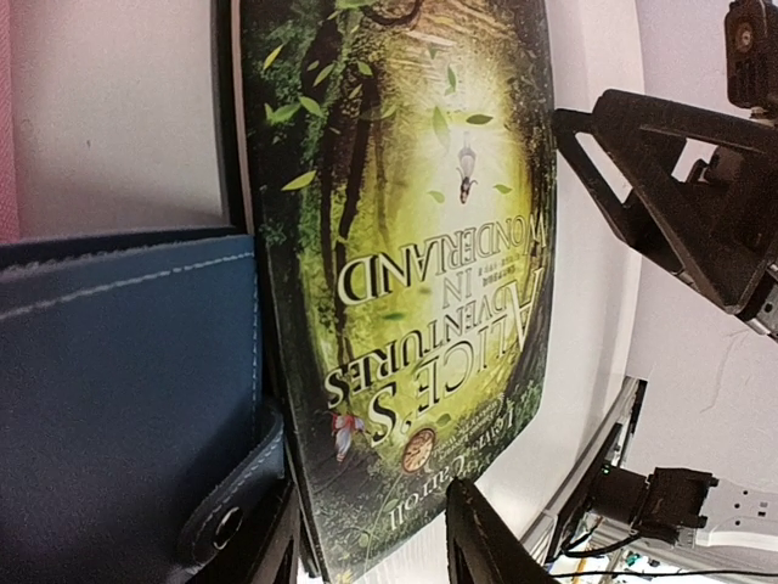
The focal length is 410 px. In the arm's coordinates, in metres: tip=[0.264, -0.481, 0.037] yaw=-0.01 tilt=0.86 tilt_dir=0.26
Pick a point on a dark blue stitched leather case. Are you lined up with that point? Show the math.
Dark blue stitched leather case: at (123, 403)
Spot straight below the gripper: (339, 469)
Error right in the picture ≈ -0.048 m
Error up in the picture ≈ 0.041 m
Picture right, in the arm's axes = (cos(yaw), sin(yaw)) = (cos(-0.01), sin(-0.01)) = (1.000, -0.010)
Picture up, in the arm's axes = (-sin(yaw), cos(yaw)) = (0.010, 1.000)
Move = error right * picture right + error up * picture up = -0.048 * (1.000, -0.010) + 0.041 * (0.010, 1.000) = (-0.048, 0.041) m
Target = tip + move = (0.264, -0.481) + (-0.048, 0.041) = (0.216, -0.440) m
Length of the move = sqrt((-0.048)^2 + 0.041^2) = 0.063 m
Lined up (within 0.02 m)? 0.063 >= 0.02, so no
